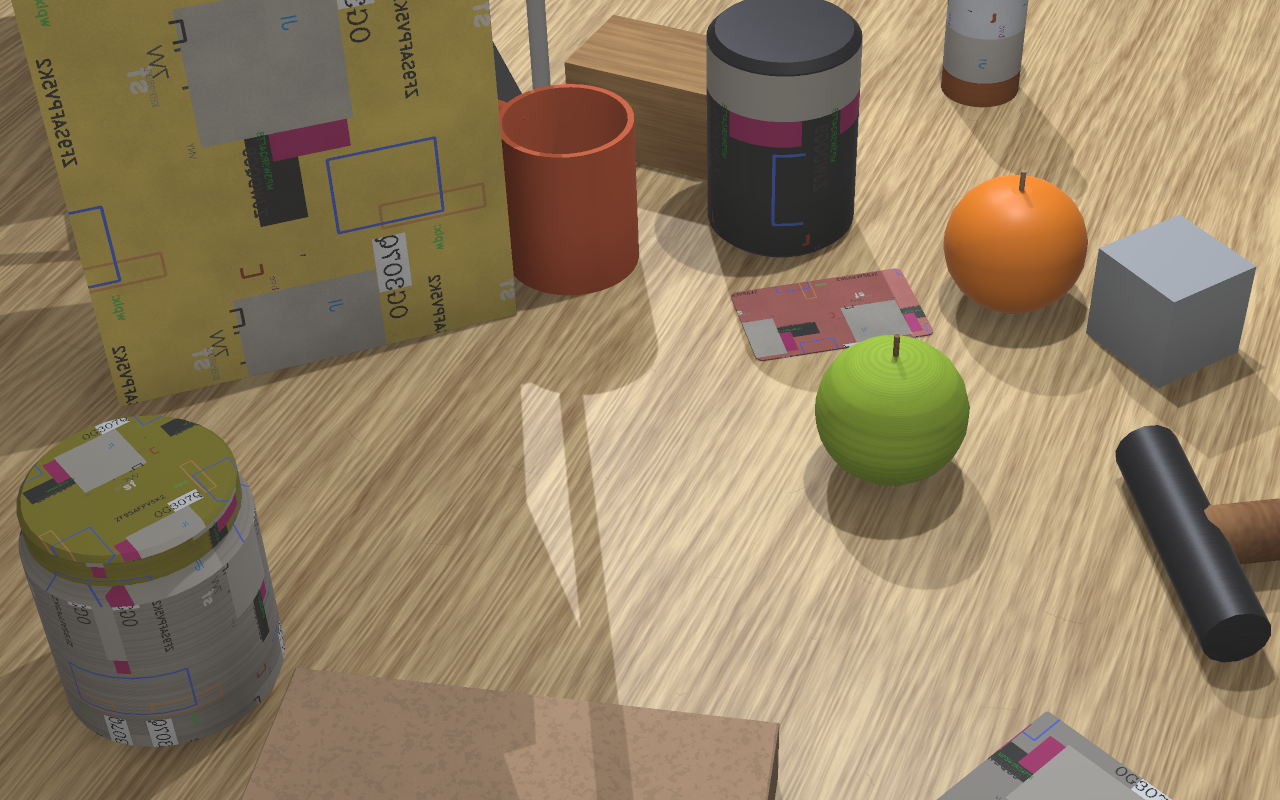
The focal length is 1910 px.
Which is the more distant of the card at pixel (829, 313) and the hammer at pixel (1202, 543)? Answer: the card
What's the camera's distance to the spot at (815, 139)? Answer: approx. 90.1 cm
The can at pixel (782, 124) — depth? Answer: approx. 89.3 cm
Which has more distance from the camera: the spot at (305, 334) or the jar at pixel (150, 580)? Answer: the spot at (305, 334)
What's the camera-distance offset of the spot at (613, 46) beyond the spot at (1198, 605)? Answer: approx. 27.9 cm
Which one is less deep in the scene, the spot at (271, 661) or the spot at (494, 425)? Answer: the spot at (271, 661)
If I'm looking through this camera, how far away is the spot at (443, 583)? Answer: approx. 78.0 cm
